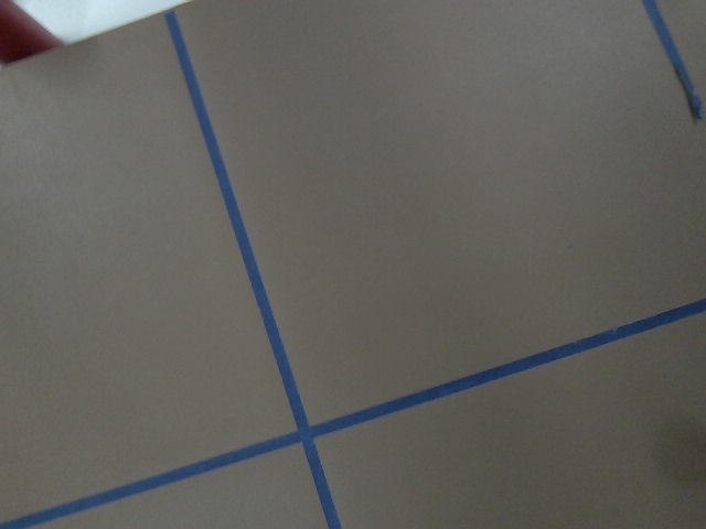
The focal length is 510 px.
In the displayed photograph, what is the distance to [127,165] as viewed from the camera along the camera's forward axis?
446 mm

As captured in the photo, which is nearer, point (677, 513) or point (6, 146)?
point (677, 513)

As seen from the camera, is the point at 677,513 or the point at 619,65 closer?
the point at 677,513

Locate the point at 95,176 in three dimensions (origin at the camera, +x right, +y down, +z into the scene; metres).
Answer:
(-0.225, -0.079, 0.447)

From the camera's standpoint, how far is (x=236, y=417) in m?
0.43

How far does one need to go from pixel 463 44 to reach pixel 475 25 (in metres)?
0.02

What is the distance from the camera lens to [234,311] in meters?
0.43

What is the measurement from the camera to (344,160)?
439mm

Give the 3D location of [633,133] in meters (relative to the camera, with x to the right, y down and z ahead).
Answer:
(0.236, -0.113, 0.431)

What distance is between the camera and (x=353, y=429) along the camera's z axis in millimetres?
421

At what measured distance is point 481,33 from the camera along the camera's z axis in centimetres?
44.3

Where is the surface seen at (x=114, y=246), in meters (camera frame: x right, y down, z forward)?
(-0.206, -0.018, 0.441)

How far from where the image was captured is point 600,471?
1.344ft

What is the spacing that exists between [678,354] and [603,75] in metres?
0.24

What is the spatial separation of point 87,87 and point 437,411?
41.3 centimetres

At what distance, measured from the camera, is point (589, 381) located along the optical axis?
1.364ft

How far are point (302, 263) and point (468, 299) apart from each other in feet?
0.46

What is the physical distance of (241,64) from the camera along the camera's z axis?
44.9cm

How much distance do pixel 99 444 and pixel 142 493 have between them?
5.4 cm

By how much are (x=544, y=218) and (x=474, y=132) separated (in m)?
0.09
